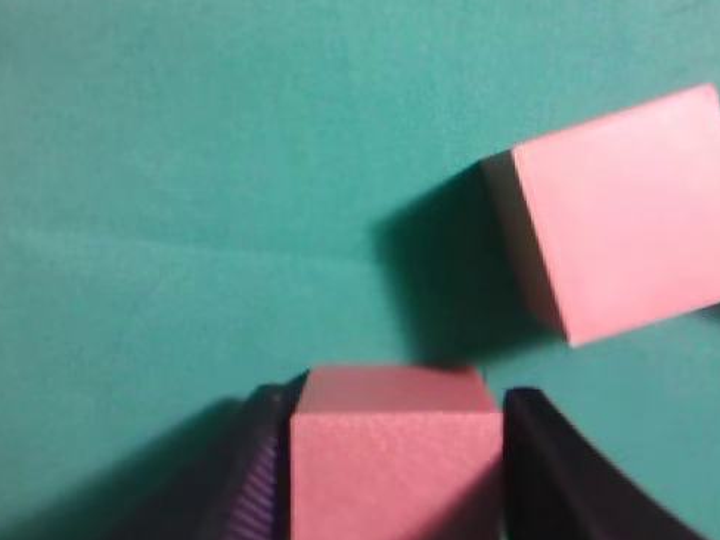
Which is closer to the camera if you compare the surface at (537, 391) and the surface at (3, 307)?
surface at (537, 391)

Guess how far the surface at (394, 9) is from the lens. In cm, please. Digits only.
12.9

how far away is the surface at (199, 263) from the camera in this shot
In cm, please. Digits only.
13.5

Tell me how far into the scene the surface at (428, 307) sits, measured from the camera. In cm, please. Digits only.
13.5

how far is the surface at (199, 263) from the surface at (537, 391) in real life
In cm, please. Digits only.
6.4

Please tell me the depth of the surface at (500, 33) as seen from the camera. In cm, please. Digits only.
12.9

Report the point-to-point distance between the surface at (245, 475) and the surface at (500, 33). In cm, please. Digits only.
8.7

